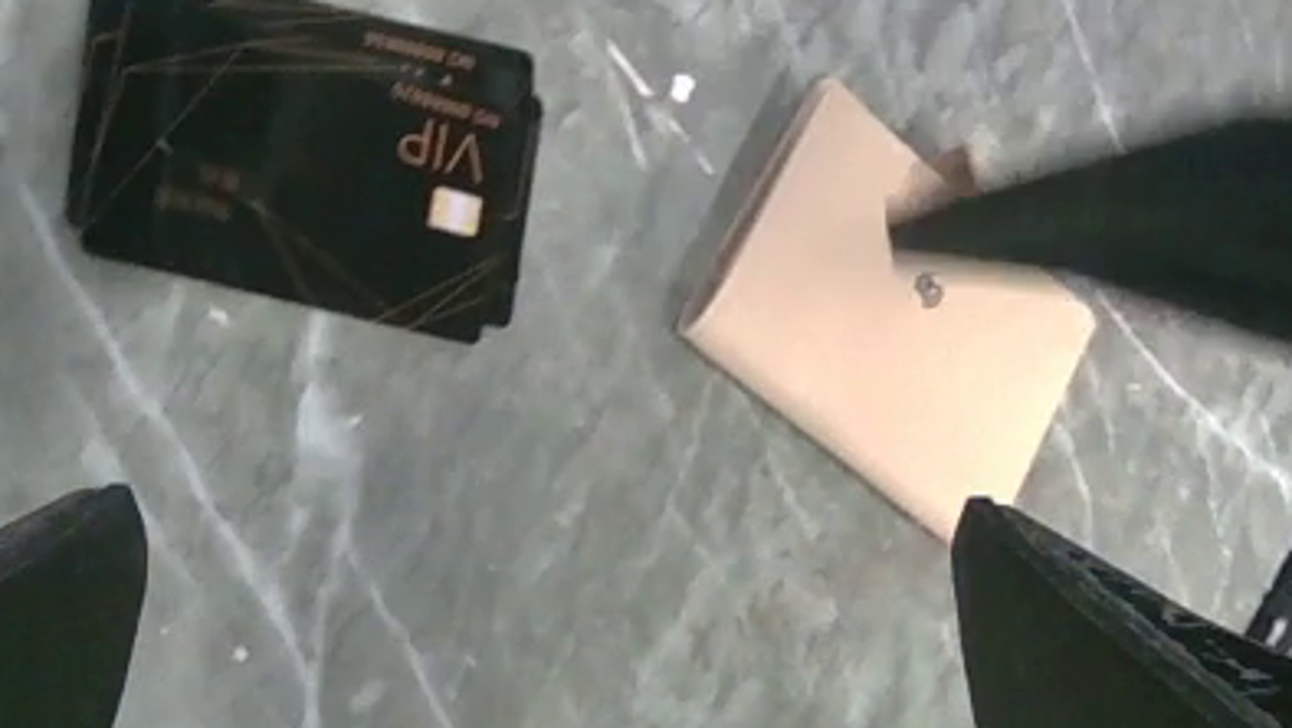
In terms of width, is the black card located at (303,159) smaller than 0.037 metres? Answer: no
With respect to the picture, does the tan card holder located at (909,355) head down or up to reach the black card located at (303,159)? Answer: up
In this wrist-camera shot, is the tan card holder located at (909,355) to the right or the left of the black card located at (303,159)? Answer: right
